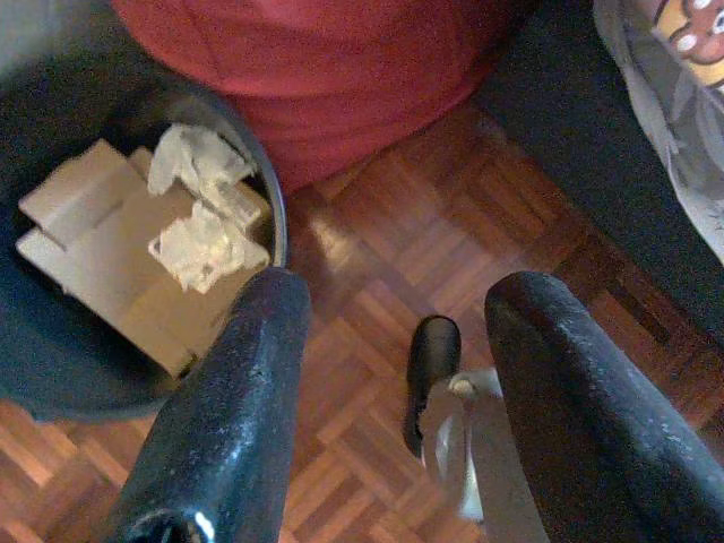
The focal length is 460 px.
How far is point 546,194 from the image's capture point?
0.666m

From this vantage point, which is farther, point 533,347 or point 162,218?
point 162,218

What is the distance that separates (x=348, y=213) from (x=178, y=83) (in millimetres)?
300

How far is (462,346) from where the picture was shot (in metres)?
0.659

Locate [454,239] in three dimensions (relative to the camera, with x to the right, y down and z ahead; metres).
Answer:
(0.132, -0.046, 0.664)

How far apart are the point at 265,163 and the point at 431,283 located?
1.055 ft

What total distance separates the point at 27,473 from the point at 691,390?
974 millimetres

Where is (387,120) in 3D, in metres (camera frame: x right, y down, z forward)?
(0.028, -0.178, 0.540)

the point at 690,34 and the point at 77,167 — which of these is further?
the point at 77,167

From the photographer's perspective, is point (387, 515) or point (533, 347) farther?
point (387, 515)

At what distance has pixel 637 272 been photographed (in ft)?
2.168

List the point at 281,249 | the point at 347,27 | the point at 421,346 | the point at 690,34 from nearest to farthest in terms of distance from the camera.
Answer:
the point at 690,34 → the point at 347,27 → the point at 281,249 → the point at 421,346

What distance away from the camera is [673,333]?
2.153 feet

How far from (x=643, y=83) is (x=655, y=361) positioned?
1.409 ft

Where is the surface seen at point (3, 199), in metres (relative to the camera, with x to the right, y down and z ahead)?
(-0.349, -0.069, 0.440)

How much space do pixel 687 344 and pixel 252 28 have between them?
0.700m

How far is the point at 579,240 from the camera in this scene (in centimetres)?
66.3

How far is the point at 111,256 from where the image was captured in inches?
19.47

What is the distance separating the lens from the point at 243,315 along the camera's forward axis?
0.077 metres

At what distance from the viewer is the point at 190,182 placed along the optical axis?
20.11 inches

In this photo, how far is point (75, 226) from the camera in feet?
1.555

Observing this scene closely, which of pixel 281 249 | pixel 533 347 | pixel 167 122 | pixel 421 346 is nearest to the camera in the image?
pixel 533 347

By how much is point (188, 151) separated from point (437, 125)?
13.98 inches
